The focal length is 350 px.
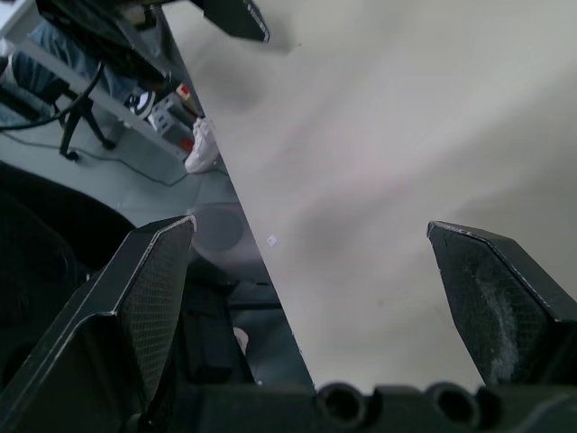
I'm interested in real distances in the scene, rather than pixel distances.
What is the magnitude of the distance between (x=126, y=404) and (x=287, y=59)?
197 mm

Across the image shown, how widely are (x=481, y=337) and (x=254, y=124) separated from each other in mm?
161

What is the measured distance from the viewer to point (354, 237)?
0.140 metres

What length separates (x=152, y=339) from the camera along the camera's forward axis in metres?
0.070

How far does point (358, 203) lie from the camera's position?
14.6 cm

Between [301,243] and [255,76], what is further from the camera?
[255,76]

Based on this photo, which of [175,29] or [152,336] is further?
[175,29]

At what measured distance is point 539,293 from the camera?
0.062 m

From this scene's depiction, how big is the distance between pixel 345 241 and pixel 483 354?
7.2cm

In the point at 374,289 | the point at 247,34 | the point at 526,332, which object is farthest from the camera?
the point at 247,34

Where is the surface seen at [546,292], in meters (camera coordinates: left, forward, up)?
(-0.046, 0.062, -0.014)

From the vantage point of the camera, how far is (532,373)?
63 mm

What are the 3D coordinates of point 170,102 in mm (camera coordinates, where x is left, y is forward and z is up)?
(339, 1019, 329)

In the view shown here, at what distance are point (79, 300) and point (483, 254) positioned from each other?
8.0 cm

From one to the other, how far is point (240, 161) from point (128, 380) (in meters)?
0.144

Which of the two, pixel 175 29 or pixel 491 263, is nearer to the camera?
pixel 491 263

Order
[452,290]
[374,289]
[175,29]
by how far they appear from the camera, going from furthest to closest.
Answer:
1. [175,29]
2. [374,289]
3. [452,290]

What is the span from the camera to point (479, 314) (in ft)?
0.251

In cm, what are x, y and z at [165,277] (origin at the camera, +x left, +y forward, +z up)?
(2.7, 7.8, -1.4)

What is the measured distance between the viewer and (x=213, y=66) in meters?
0.246

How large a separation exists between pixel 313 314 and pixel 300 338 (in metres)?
0.010

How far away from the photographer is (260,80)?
8.51 inches

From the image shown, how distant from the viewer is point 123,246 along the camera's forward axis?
0.073 metres
